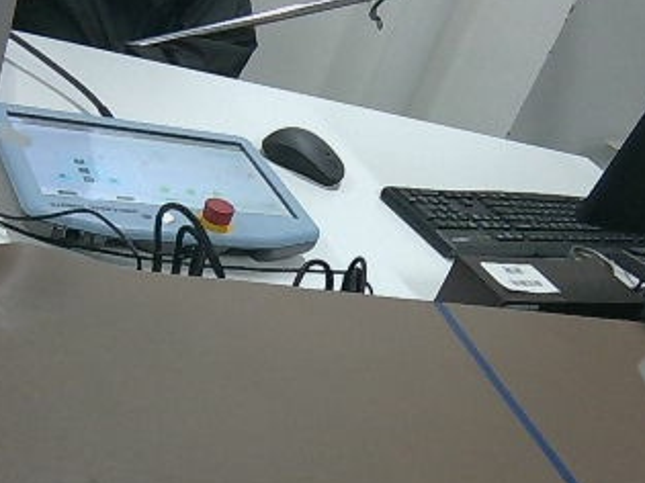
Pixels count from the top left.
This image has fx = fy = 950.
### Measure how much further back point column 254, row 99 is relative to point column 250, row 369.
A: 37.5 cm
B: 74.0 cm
B

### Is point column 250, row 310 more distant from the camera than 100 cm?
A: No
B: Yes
A

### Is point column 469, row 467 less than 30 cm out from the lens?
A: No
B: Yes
A

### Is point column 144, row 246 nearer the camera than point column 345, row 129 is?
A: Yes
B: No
A

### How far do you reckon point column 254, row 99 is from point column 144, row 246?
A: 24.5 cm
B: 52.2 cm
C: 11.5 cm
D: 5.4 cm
B

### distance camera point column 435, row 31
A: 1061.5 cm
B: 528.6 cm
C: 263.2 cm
C

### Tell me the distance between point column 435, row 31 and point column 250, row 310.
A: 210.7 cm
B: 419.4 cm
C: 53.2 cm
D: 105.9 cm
A

